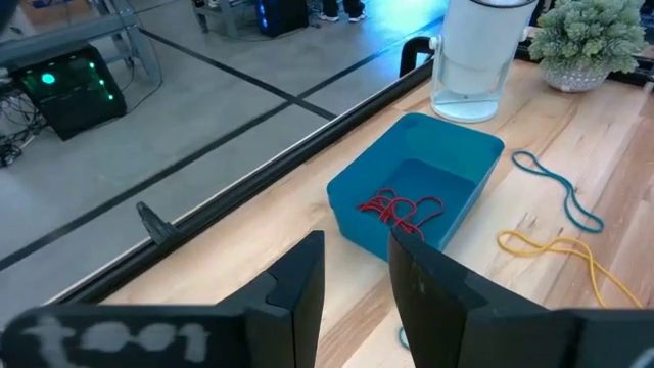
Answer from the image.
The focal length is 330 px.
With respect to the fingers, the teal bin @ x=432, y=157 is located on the right.
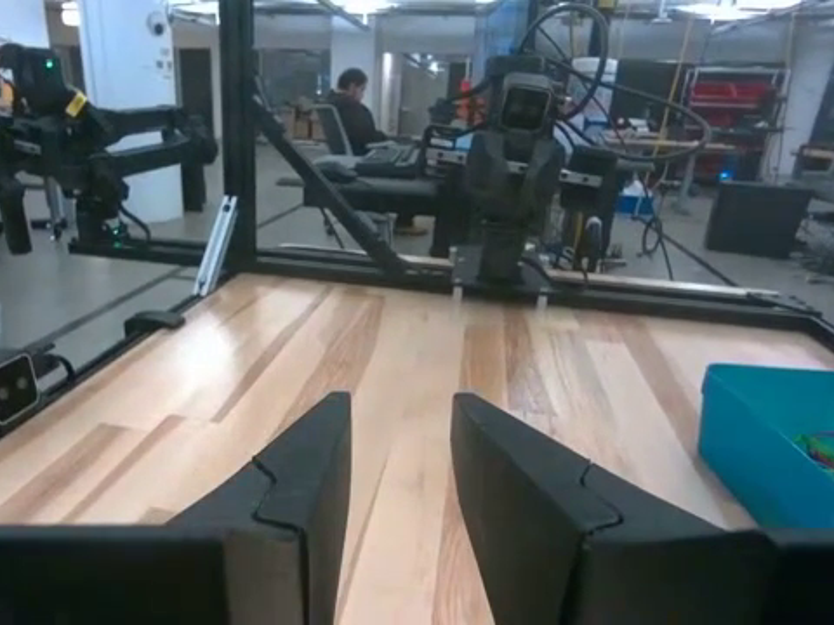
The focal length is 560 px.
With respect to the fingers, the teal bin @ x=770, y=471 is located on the right.
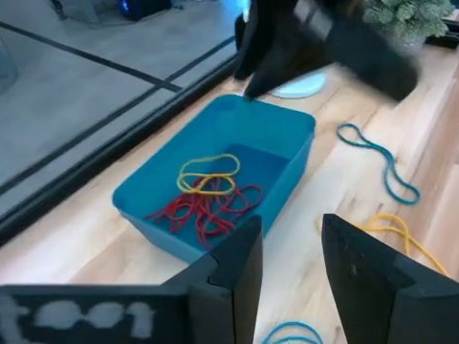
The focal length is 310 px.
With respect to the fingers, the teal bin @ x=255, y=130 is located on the left.
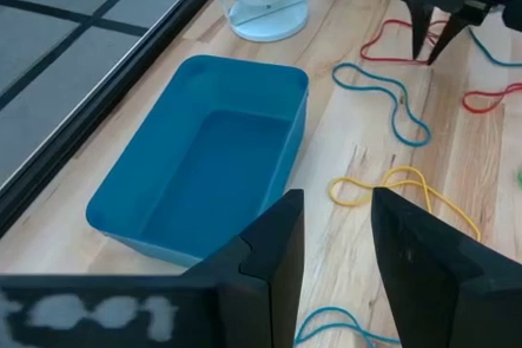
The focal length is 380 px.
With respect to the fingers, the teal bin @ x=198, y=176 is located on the left.
